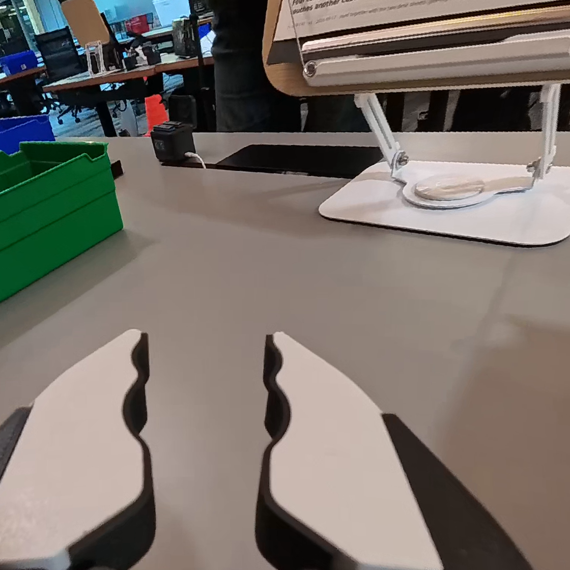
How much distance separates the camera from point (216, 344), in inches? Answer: around 12.5 in
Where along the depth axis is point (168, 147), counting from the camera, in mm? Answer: around 737 mm
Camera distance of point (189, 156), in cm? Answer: around 76.5 cm
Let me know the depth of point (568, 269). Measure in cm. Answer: around 36.2 cm
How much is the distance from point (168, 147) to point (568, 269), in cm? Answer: around 60.4 cm
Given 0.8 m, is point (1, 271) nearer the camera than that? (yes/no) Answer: yes
